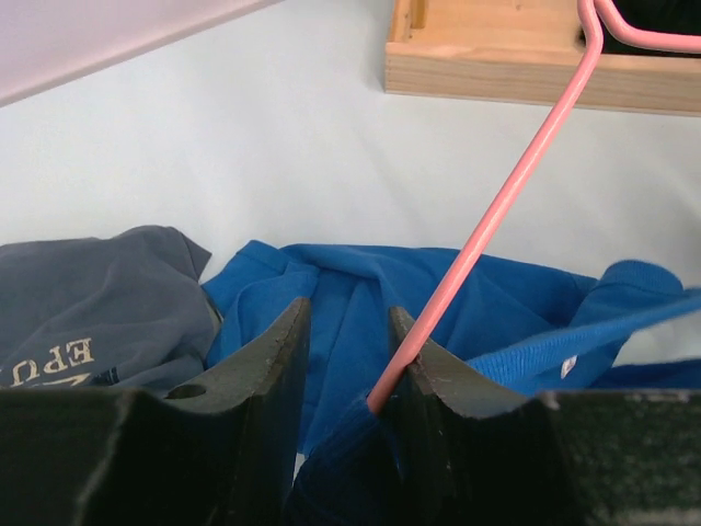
please estimate depth for the point at (171, 88)
(Unit: cm)
=> 49.0 cm.
please estimate depth for the point at (113, 45)
(Unit: cm)
=> 52.9 cm.
please estimate depth for the point at (474, 20)
(Unit: cm)
=> 48.8 cm.
please estimate depth for the point at (213, 228)
(Unit: cm)
=> 41.3 cm.
please estimate depth for the point at (169, 102)
(Unit: cm)
=> 48.2 cm.
please estimate depth for the point at (92, 71)
(Unit: cm)
=> 52.1 cm.
What's the straight distance from the point at (92, 71) over to the point at (357, 429) in cm?
=> 59.5 cm.
